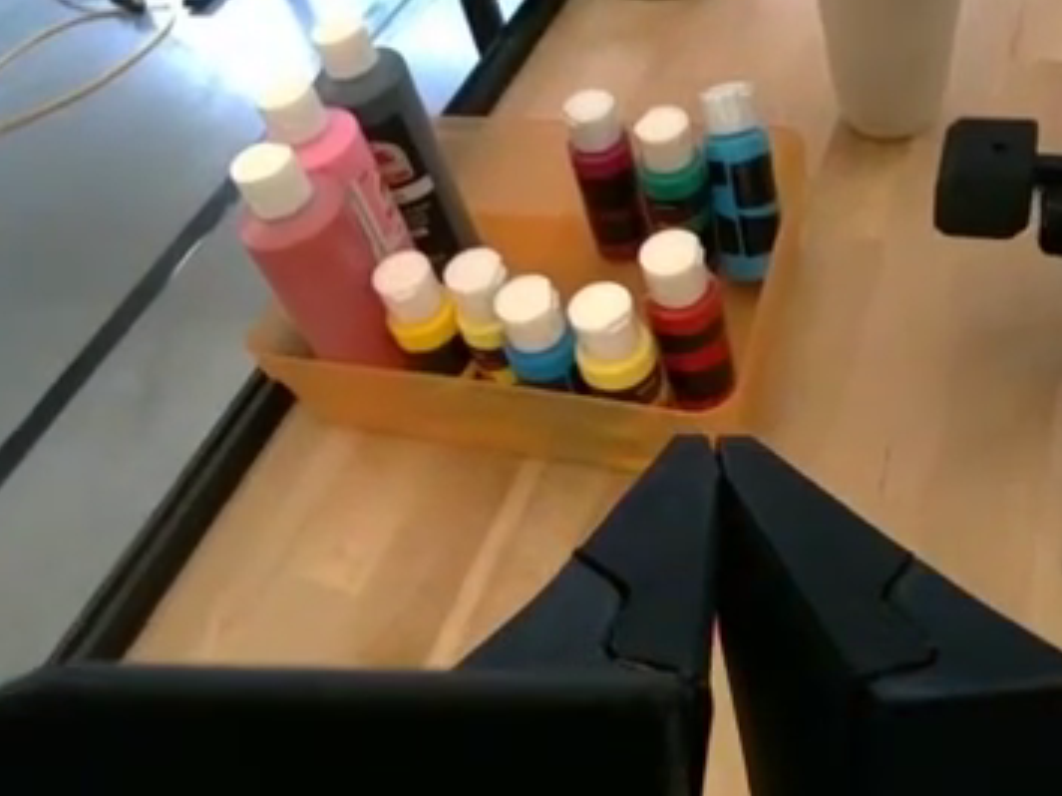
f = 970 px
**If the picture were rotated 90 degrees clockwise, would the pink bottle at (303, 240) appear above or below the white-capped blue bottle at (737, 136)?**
Above

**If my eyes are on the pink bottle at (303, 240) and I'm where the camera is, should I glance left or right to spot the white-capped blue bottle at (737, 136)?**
Right

